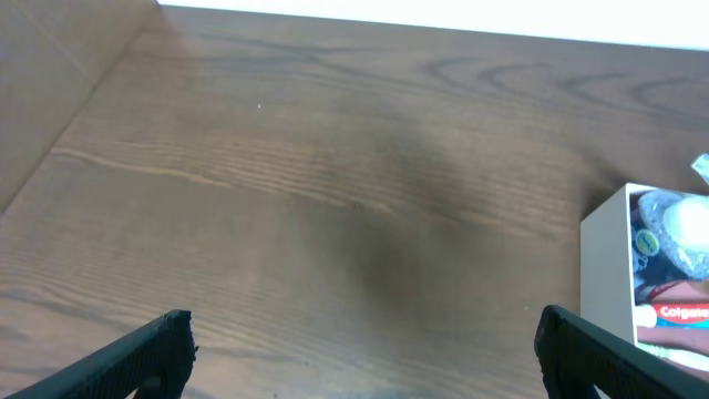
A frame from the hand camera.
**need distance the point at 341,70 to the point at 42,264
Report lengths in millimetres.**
470 mm

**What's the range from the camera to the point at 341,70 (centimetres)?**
55.4 cm

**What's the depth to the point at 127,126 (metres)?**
0.528 m

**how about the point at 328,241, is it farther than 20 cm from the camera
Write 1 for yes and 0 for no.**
1

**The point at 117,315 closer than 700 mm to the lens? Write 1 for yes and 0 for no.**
1

